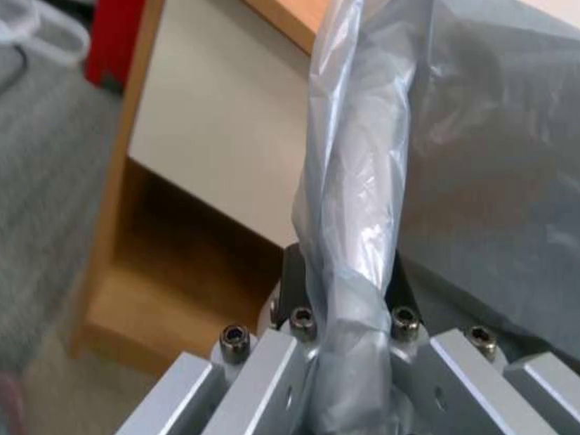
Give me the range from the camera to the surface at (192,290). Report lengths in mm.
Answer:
546 mm
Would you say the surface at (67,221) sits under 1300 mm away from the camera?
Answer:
yes
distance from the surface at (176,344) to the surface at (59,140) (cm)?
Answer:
41.1 cm
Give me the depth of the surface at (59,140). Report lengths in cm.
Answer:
66.4 cm
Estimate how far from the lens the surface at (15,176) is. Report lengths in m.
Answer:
0.575 m
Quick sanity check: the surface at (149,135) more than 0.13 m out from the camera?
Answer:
yes
